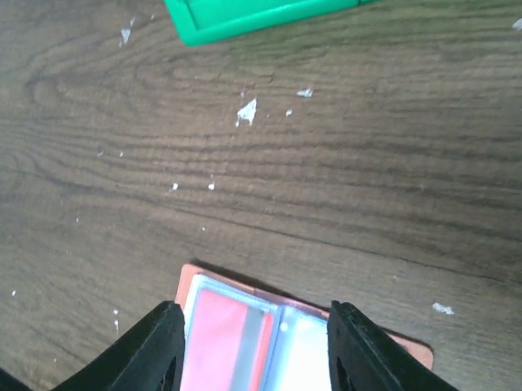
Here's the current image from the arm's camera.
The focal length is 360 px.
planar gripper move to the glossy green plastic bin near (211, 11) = left 29 millimetres, then up 84 millimetres
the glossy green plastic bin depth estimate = 226 millimetres
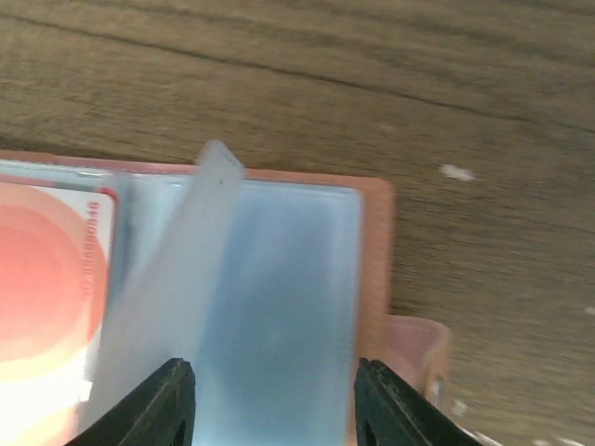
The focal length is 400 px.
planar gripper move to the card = left 68 millimetres, then up 25 millimetres
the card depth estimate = 108 millimetres
